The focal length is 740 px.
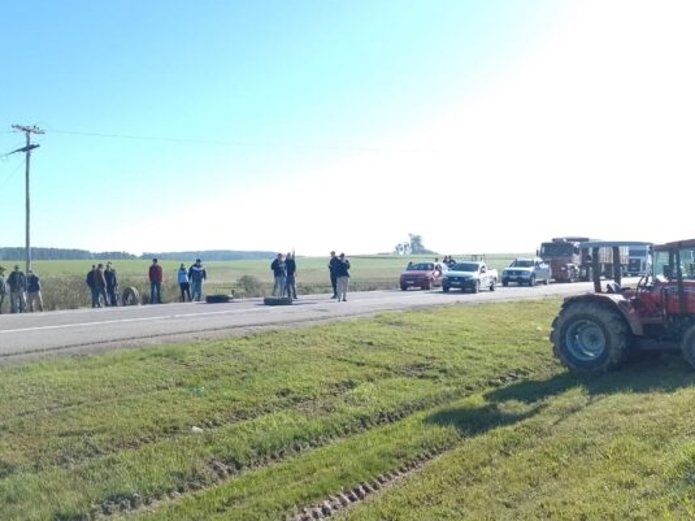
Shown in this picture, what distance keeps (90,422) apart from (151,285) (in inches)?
753

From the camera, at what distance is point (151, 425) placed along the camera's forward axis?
10.2 m

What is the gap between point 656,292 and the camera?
13.4 metres

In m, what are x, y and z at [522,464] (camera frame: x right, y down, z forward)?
(1.88, 2.19, 7.97)

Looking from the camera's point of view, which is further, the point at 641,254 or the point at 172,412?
the point at 641,254

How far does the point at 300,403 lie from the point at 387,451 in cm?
279

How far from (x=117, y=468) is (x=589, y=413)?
609cm

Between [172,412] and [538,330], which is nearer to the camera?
[172,412]

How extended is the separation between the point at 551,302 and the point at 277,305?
402 inches

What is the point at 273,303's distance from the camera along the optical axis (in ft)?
83.5

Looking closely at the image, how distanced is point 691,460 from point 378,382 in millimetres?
7320

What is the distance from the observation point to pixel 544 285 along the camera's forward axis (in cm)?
4984

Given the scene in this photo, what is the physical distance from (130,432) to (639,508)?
6627 millimetres

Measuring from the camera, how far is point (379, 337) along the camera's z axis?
17.1m

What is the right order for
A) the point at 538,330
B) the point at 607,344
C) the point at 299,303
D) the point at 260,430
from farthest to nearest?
1. the point at 299,303
2. the point at 538,330
3. the point at 607,344
4. the point at 260,430

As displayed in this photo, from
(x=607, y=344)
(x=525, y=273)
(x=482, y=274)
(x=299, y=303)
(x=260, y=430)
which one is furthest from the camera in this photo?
(x=525, y=273)

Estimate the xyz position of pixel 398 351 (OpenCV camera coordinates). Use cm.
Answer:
(107, 195, 1585)

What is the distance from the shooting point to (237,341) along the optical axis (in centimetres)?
1532

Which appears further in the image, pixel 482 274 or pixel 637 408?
pixel 482 274

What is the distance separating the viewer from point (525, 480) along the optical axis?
7412 millimetres

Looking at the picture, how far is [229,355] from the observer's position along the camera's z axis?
14.1 meters

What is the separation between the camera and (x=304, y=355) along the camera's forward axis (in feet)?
48.3

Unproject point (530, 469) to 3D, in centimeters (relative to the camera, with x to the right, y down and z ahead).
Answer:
(189, 217, 771)
